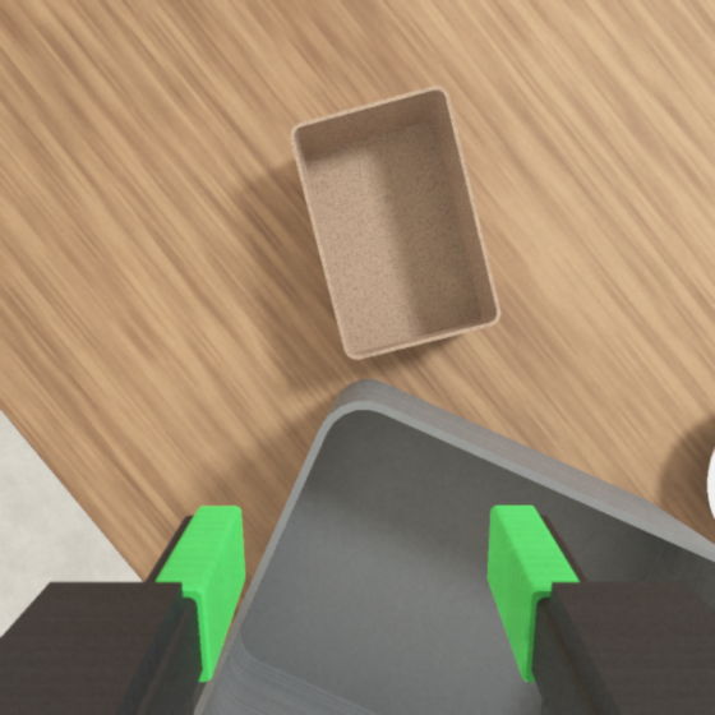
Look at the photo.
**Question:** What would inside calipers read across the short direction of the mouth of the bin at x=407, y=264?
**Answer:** 0.063 m

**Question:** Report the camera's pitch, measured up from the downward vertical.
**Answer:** 4°

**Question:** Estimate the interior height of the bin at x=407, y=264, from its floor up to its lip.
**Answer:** 0.035 m

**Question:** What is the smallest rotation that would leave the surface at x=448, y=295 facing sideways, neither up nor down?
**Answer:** 90°

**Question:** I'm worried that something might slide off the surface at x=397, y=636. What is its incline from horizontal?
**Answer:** 0°

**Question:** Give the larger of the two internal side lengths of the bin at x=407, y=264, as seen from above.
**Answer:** 0.096 m

